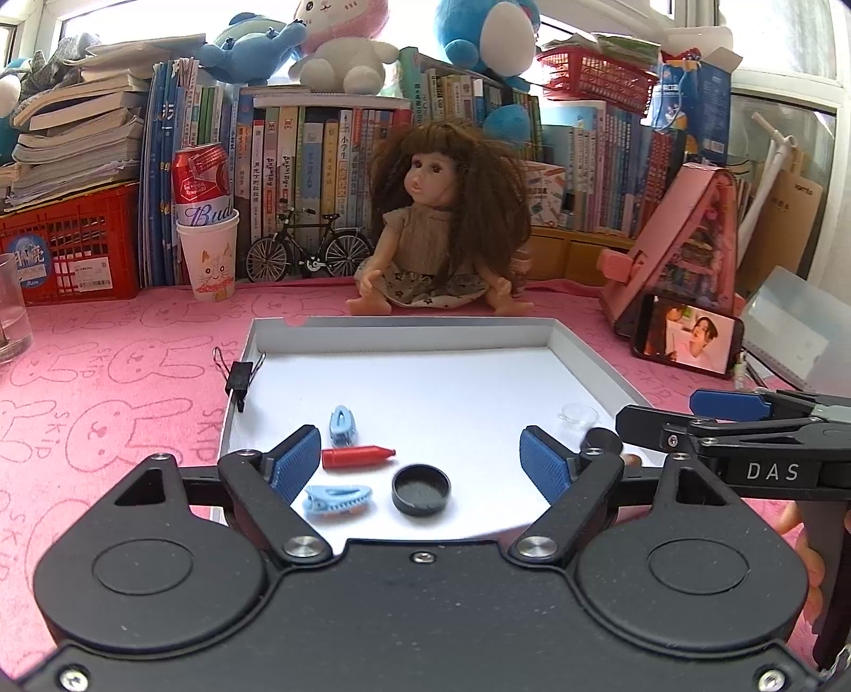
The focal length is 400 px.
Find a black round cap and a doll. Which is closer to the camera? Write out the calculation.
Black round cap: at (422, 488), depth ≈ 22.0 cm
Doll: at (442, 229), depth ≈ 45.2 cm
Depths: 22.0 < 45.2
Answer: black round cap
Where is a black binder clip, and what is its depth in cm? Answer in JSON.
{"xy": [241, 376], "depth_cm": 24.8}
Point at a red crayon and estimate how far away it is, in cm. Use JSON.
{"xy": [358, 456], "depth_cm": 23.3}
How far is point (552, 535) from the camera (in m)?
0.062
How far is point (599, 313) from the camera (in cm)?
53.3
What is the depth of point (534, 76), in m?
0.600
